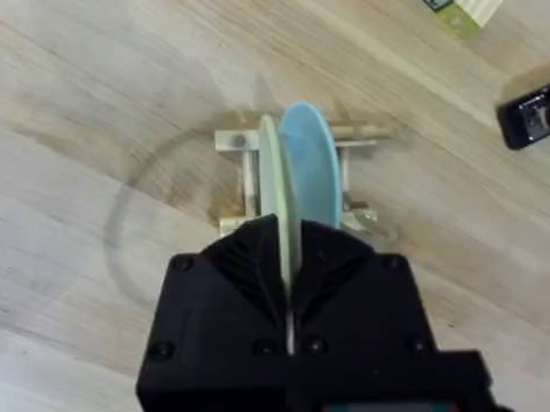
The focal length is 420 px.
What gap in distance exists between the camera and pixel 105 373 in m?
0.334

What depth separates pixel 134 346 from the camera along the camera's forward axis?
335 mm

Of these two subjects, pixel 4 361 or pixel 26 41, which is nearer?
pixel 26 41

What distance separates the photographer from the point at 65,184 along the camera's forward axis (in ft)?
1.014

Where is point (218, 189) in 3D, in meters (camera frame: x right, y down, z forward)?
(-0.044, -0.013, 0.328)

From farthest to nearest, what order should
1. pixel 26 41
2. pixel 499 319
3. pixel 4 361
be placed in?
pixel 499 319 → pixel 4 361 → pixel 26 41

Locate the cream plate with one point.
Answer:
(270, 182)

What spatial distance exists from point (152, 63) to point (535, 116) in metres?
0.312

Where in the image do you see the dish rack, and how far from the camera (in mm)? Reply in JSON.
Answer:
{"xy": [245, 172], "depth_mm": 323}

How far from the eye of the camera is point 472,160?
14.33 inches

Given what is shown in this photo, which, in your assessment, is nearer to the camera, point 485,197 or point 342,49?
point 342,49

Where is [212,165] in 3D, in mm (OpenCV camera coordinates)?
(-48, -32, 325)

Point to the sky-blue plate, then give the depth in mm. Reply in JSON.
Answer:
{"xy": [313, 166], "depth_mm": 239}

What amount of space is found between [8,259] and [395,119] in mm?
317

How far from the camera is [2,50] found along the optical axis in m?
0.289

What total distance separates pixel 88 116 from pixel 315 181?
0.587ft

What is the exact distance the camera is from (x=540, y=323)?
0.401m

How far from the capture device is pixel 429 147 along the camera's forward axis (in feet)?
1.164

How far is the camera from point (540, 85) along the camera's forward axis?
365 mm

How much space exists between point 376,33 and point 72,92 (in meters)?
0.235
